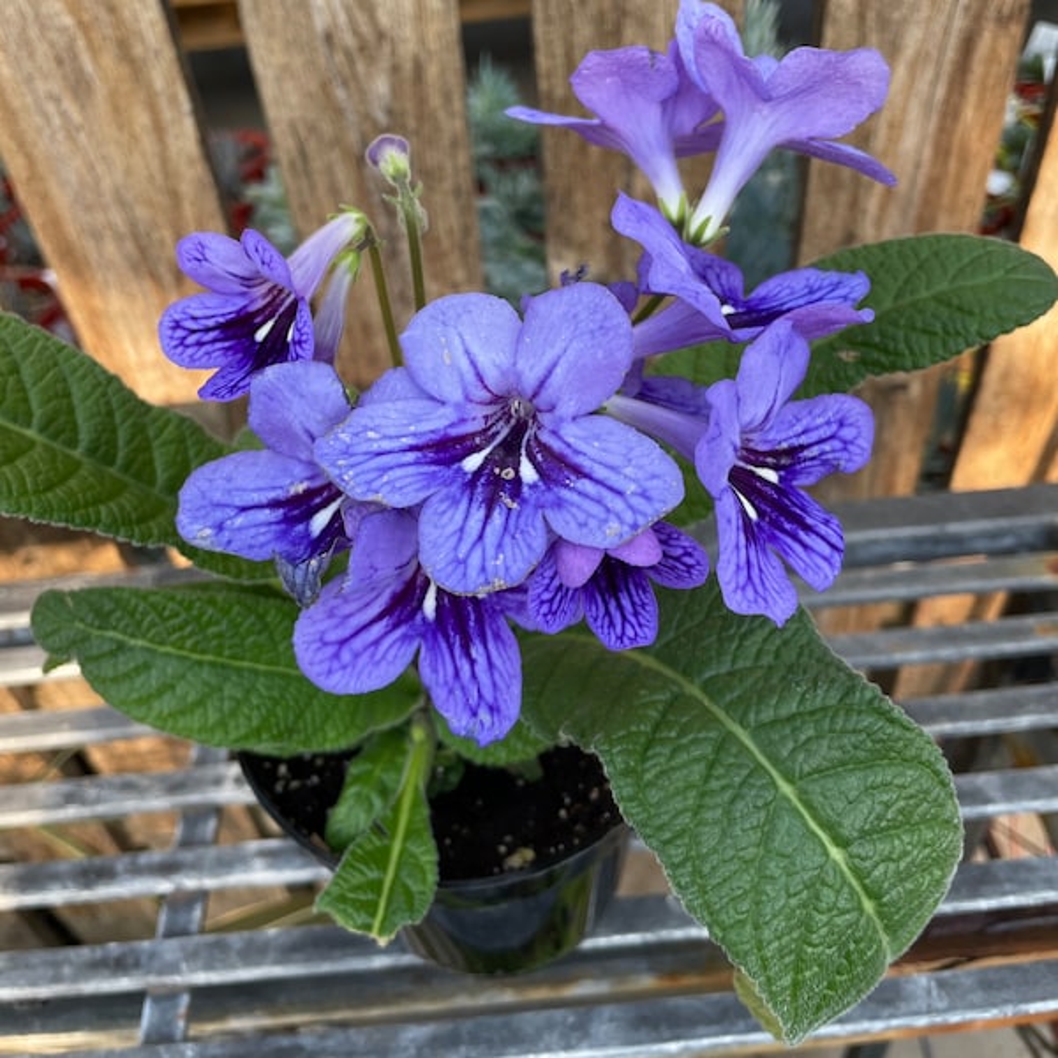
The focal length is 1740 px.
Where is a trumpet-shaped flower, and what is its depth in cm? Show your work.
Location: (506, 438)
Endpoints: (327, 469), (648, 438)
Size in the image = √((648 − 327)² + (469 − 438)²) = 322 px
Physical size ≈ 6.9 cm
Distance = focal length × physical size ÷ size in the image = 1740 × 6.9 ÷ 322 = 37.3 cm
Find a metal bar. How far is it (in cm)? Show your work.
Location: (182, 923)
Endpoints: (157, 1043), (210, 750)
Size in the image = √((210 − 157)² + (1043 − 750)²) = 298 px
Physical size ≈ 9.4 cm
Distance = focal length × physical size ÷ size in the image = 1740 × 9.4 ÷ 298 = 54.9 cm
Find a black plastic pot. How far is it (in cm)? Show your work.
Location: (464, 905)
Endpoints: (242, 767), (588, 930)
Size in the image = √((588 − 242)² + (930 − 767)²) = 382 px
Physical size ≈ 11.0 cm
Distance = focal length × physical size ÷ size in the image = 1740 × 11.0 ÷ 382 = 50.1 cm
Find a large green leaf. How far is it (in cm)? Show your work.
Location: (764, 792)
Endpoints: (588, 633), (905, 947)
Size in the image = √((905 − 588)² + (947 − 633)²) = 446 px
Physical size ≈ 10.8 cm
Distance = focal length × physical size ÷ size in the image = 1740 × 10.8 ÷ 446 = 42.1 cm
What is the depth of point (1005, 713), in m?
0.576
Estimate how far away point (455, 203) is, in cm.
63.4
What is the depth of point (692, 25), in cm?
40.8
